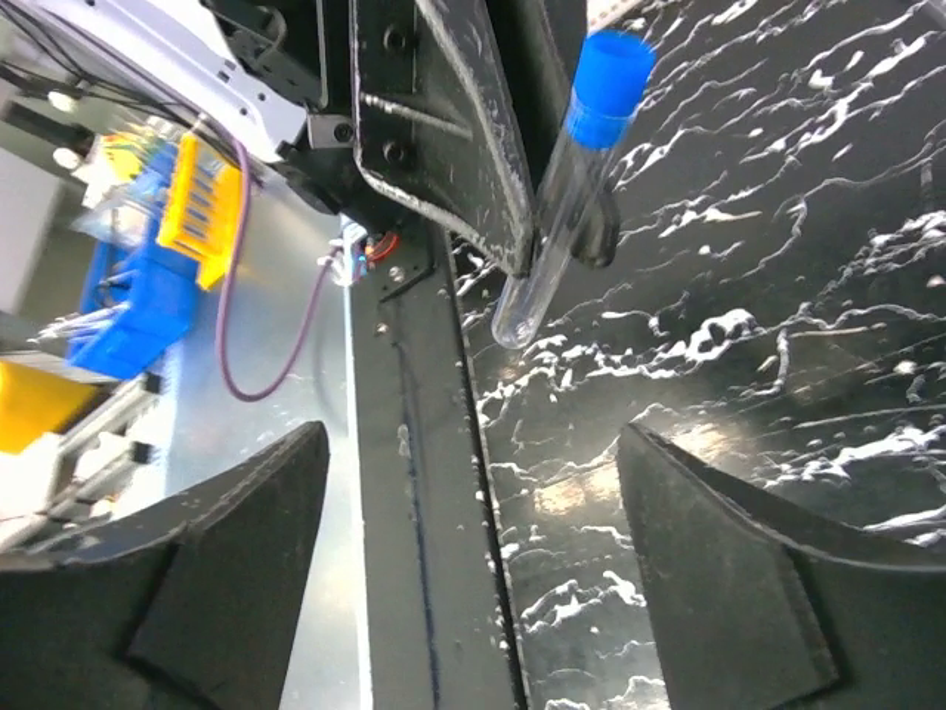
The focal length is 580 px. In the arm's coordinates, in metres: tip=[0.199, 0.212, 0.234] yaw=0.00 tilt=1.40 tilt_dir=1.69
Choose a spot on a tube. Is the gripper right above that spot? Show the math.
Tube: at (569, 193)
Going straight down, the gripper lands at: (711, 555)
Error right in the picture ≈ 0.047 m (measured parallel to the ground, though from here the point appears left of the landing spot)
Error up in the picture ≈ 0.031 m
Picture right, in the arm's axes = (cos(yaw), sin(yaw)) = (cos(0.00), sin(0.00)) = (1.000, 0.000)
Picture up, in the arm's axes = (-sin(yaw), cos(yaw)) = (0.000, 1.000)
Move = error right × picture right + error up × picture up = 0.047 × (1.000, 0.000) + 0.031 × (0.000, 1.000) = (0.047, 0.031) m
New position = tip + move = (0.199, 0.212) + (0.047, 0.031) = (0.246, 0.243) m
Length of the move = √(0.047² + 0.031²) = 0.056 m
Lined up (within 0.02 m)? 0.056 ≥ 0.02, so no
